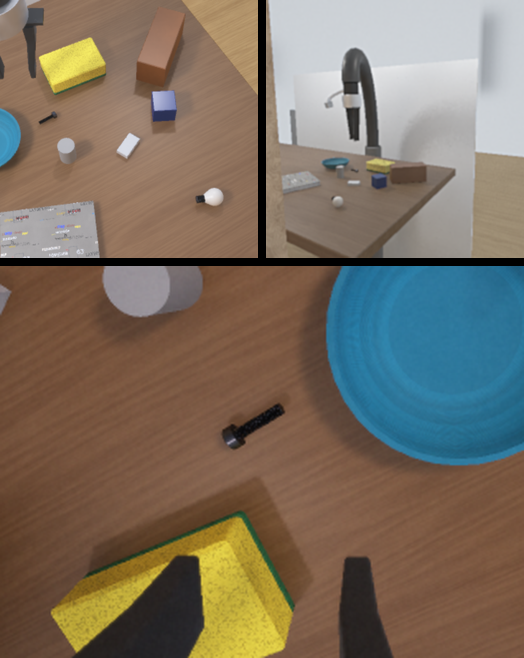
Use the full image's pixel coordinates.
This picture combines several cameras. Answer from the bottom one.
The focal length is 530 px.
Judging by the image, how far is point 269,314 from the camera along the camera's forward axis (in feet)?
0.783

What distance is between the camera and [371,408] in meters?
0.223

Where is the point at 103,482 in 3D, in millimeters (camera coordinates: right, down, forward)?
(-77, 9, 285)

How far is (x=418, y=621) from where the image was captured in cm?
27.6

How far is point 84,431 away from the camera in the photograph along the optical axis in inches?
10.93

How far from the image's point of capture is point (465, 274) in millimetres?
211

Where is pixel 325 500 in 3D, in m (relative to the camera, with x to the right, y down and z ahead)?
(0.033, 0.019, 0.264)

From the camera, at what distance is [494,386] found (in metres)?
0.222

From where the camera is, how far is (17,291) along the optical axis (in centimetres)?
26.0

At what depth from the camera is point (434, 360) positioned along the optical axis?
8.88 inches

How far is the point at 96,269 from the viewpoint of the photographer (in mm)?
249
